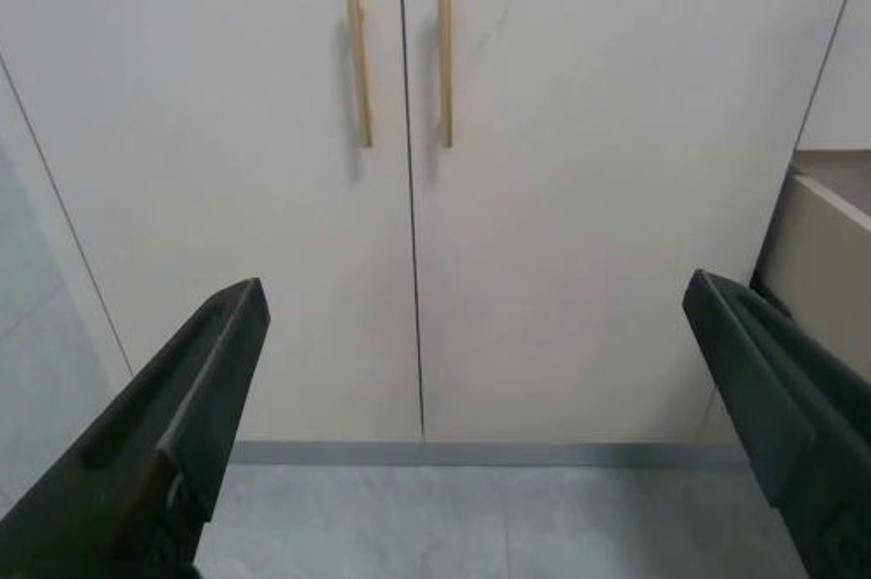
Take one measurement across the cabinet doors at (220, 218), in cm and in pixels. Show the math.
Real size ≈ 39.4 cm
Endpoints: (71, 226), (409, 210)
Apparent size = √((409 − 71)² + (226 − 210)²) = 338 px
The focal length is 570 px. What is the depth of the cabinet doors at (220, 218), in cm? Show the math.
Distance = focal length × real size ÷ apparent size = 570 × 39.4 ÷ 338 = 66.4 cm
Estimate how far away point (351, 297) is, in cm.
71.4
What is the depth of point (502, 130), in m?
0.589
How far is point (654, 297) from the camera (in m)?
0.709
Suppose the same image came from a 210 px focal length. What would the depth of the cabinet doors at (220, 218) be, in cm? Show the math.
Distance = focal length × real size ÷ apparent size = 210 × 39.4 ÷ 338 = 24.5 cm
